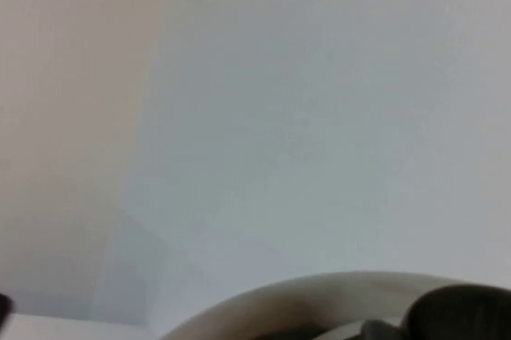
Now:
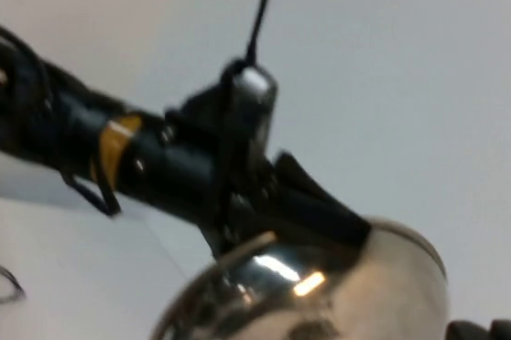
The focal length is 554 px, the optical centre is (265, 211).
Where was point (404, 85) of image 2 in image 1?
[387, 132]
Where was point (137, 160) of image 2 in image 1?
moved
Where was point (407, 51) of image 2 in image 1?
[386, 98]
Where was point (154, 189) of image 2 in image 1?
moved
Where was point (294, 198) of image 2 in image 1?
moved
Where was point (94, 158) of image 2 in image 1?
moved
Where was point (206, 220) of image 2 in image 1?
moved
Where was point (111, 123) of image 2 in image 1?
moved
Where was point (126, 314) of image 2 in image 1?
out of view
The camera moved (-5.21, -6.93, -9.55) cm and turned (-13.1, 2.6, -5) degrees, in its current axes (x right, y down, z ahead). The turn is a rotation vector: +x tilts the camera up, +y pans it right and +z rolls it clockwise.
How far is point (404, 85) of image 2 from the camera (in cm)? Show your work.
Same point in image 1: (387, 132)
Lens distortion: small
Without the rotation = (387, 132) rotated by (13.1, -2.6, 5) degrees = (380, 8)
Shift in y = 8 − 85 = -77 px
Pixels from centre = 8 − 211 = -203 px
Depth = (focal length × move down − pixels from centre × move ahead) ÷ shift = (554 × (-6.93) − (-203) × (-9.55)) ÷ (-77) = (-3839.22 − 1938.65) ÷ (-77) = -5777.87 ÷ (-77) = 75.0 cm
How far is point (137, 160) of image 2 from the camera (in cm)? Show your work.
Same point in image 1: it moved, so can't triangulate
Estimated depth ≈ 29.0 cm
